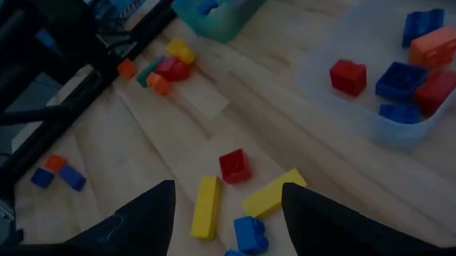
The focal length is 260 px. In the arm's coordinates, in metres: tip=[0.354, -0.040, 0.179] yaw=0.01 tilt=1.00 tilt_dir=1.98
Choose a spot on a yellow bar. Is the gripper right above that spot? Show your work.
Yellow bar: at (205, 208)
Spot straight below the gripper: (319, 250)
Gap right in the picture ≈ -0.117 m
Gap up in the picture ≈ 0.054 m
Picture right, in the arm's axes = (cos(yaw), sin(yaw)) = (cos(0.01), sin(0.01)) = (1.000, 0.010)
Picture up, in the arm's axes = (-sin(yaw), cos(yaw)) = (-0.010, 1.000)
Move = gap right × picture right + gap up × picture up = -0.117 × (1.000, 0.010) + 0.054 × (-0.010, 1.000) = (-0.118, 0.053) m
Target = tip + move = (0.354, -0.040) + (-0.118, 0.053) = (0.236, 0.013) m
Length of the move = √((-0.118)² + 0.053²) = 0.129 m
Lined up (within 0.02 m)? 0.129 ≥ 0.02, so no
